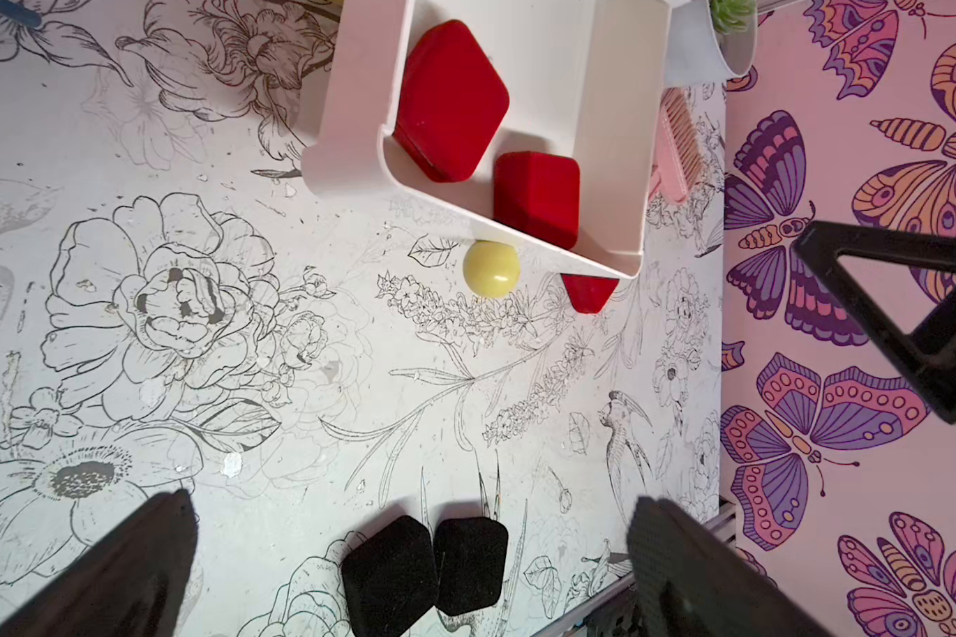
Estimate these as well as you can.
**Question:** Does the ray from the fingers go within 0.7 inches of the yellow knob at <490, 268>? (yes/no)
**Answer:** no

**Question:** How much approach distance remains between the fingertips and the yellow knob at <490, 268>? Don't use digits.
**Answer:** six inches

